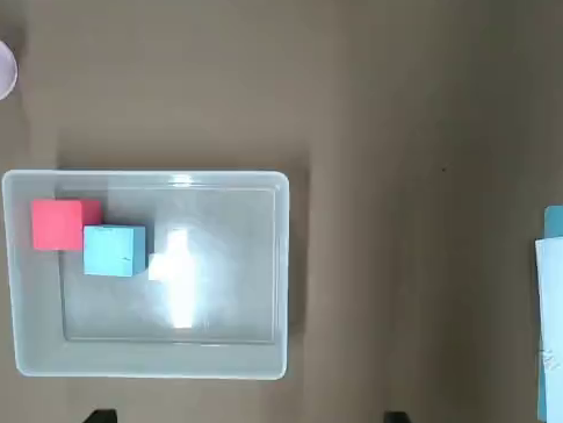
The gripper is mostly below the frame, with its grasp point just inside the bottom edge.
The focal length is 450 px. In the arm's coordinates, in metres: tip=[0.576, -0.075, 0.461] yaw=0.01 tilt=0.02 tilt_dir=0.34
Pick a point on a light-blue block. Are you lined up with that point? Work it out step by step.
Light-blue block: pixel (114, 248)
Going straight down, the gripper lands at: (269, 269)
Gap right in the picture ≈ -0.190 m
Gap up in the picture ≈ 0.034 m
Picture right, in the arm's axes = (cos(yaw), sin(yaw)) = (cos(0.01), sin(0.01)) = (1.000, 0.010)
Picture up, in the arm's axes = (-sin(yaw), cos(yaw)) = (-0.010, 1.000)
Move = gap right * picture right + gap up * picture up = -0.190 * (1.000, 0.010) + 0.034 * (-0.010, 1.000) = (-0.190, 0.032) m
Target = tip + move = (0.576, -0.075) + (-0.190, 0.032) = (0.386, -0.043) m
Length of the move = sqrt((-0.190)^2 + 0.032^2) = 0.193 m
Lined up (within 0.02 m)? 0.193 >= 0.02, so no
